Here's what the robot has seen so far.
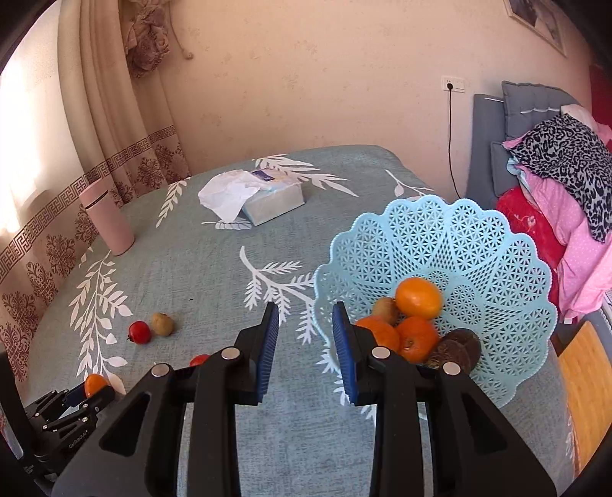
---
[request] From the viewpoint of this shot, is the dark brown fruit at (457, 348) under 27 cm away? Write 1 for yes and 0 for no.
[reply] 1
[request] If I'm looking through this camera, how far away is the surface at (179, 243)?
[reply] The camera is 36.5 cm from the surface at (179, 243).
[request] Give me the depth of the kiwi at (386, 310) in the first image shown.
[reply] Somewhere near 18.8 cm.
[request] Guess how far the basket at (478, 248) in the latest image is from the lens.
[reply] Somewhere near 20.0 cm.
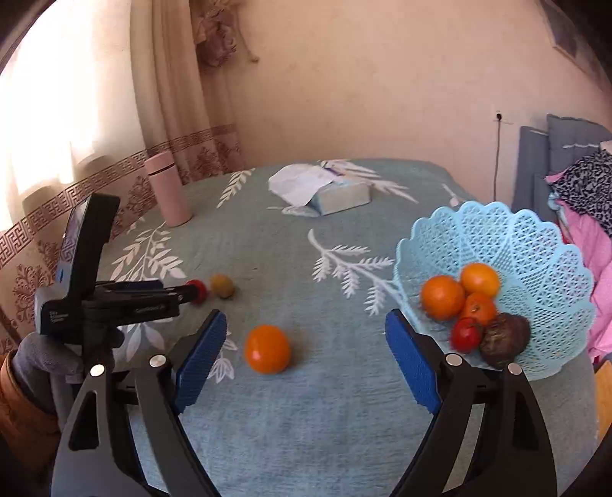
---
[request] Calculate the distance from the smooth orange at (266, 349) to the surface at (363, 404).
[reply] Just about 8.4 cm.
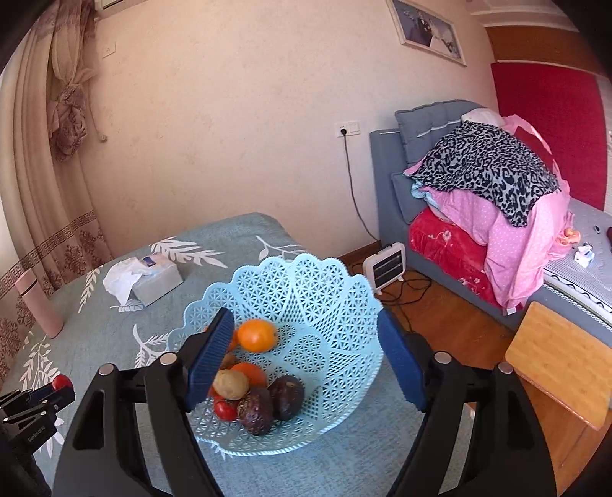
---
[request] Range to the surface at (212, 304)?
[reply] Roughly 26.8 cm from the viewpoint.
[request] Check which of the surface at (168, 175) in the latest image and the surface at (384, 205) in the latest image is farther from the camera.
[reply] My answer is the surface at (384, 205) in the latest image.
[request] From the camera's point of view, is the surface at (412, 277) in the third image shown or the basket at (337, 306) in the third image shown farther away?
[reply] the surface at (412, 277) in the third image shown
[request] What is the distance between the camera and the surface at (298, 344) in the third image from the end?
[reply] 20.5 cm or so.
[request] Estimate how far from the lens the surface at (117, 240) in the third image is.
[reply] That's 100.7 cm.
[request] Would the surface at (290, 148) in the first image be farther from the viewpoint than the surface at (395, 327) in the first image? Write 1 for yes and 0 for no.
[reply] 1
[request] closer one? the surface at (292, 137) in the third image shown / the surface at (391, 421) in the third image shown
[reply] The closer one is the surface at (391, 421) in the third image shown.
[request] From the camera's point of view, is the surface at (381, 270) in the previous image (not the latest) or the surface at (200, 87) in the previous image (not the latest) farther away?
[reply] The surface at (200, 87) in the previous image (not the latest) lies farther out.
